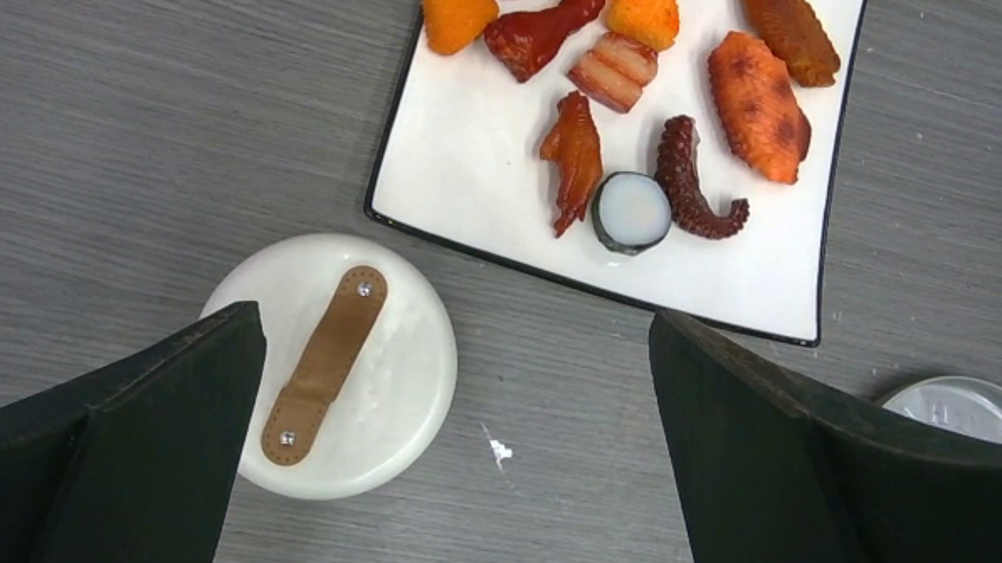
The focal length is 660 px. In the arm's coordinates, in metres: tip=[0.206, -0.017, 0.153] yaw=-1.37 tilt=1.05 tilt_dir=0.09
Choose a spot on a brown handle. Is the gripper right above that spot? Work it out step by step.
Brown handle: at (332, 352)
Spot straight below the gripper: (401, 332)
Error right in the image ≈ -0.027 m
Error up in the image ≈ -0.008 m
Image right, in the arm's axes = (cos(yaw), sin(yaw)) = (cos(-1.37), sin(-1.37)) = (0.199, -0.980)
Image up, in the arm's axes = (-sin(yaw), cos(yaw)) = (0.980, 0.199)
Move = error right * image right + error up * image up = -0.027 * (0.199, -0.980) + (-0.008) * (0.980, 0.199) = (-0.013, 0.025) m
Goal = tip + move = (0.206, -0.017) + (-0.013, 0.025) = (0.193, 0.008) m
Length of the move = sqrt((-0.013)^2 + 0.025^2) = 0.028 m
Lined up (within 0.02 m)? 0.028 >= 0.02, so no
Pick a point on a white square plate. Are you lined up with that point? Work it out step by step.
White square plate: at (461, 182)
Spot straight below the gripper: (401, 332)
Error right in the image ≈ 0.026 m
Error up in the image ≈ 0.065 m
Image right, in the arm's axes = (cos(yaw), sin(yaw)) = (cos(-1.37), sin(-1.37)) = (0.199, -0.980)
Image up, in the arm's axes = (-sin(yaw), cos(yaw)) = (0.980, 0.199)
Move = error right * image right + error up * image up = 0.026 * (0.199, -0.980) + 0.065 * (0.980, 0.199) = (0.069, -0.013) m
Goal = tip + move = (0.206, -0.017) + (0.069, -0.013) = (0.275, -0.030) m
Length of the move = sqrt(0.069^2 + (-0.013)^2) = 0.070 m
Lined up (within 0.02 m)? 0.070 >= 0.02, so no
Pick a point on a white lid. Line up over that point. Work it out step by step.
White lid: at (387, 414)
Spot straight below the gripper: (401, 332)
Error right in the image ≈ -0.004 m
Error up in the image ≈ -0.032 m
Image right, in the arm's axes = (cos(yaw), sin(yaw)) = (cos(-1.37), sin(-1.37)) = (0.199, -0.980)
Image up, in the arm's axes = (-sin(yaw), cos(yaw)) = (0.980, 0.199)
Move = error right * image right + error up * image up = -0.004 * (0.199, -0.980) + (-0.032) * (0.980, 0.199) = (-0.032, -0.002) m
Goal = tip + move = (0.206, -0.017) + (-0.032, -0.002) = (0.174, -0.019) m
Length of the move = sqrt((-0.032)^2 + (-0.002)^2) = 0.032 m
Lined up already (within 0.02 m)? 0.032 >= 0.02, so no
